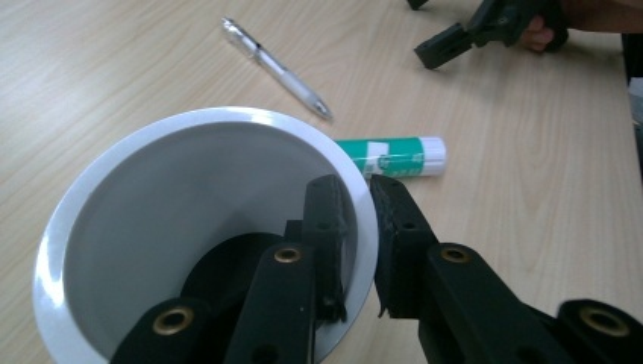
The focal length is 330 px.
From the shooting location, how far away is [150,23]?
0.966 feet

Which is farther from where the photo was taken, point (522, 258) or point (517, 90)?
point (517, 90)

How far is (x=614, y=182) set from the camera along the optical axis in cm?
23.3

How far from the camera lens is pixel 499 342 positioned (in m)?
0.05

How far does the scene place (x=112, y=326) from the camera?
86 mm

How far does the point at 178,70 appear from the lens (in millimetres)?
263

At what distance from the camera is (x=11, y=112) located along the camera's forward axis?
8.95 inches

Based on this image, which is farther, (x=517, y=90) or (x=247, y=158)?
(x=517, y=90)

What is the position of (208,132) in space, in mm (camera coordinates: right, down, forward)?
(-38, -17, 112)

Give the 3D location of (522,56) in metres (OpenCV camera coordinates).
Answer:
(0.189, -0.118, 0.308)

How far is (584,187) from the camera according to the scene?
22.9cm

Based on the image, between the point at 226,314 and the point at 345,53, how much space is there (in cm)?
26.9

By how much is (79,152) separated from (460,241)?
24.8 centimetres

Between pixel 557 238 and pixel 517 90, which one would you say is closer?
pixel 557 238

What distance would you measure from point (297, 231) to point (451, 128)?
0.660ft

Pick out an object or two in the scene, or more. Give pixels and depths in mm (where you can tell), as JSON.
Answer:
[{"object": "green-and-white glue stick", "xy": [392, 155], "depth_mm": 200}, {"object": "clear pen", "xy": [276, 69]}, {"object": "white cup", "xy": [190, 197], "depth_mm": 132}]

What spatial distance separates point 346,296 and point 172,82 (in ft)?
0.78

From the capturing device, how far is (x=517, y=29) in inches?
9.29
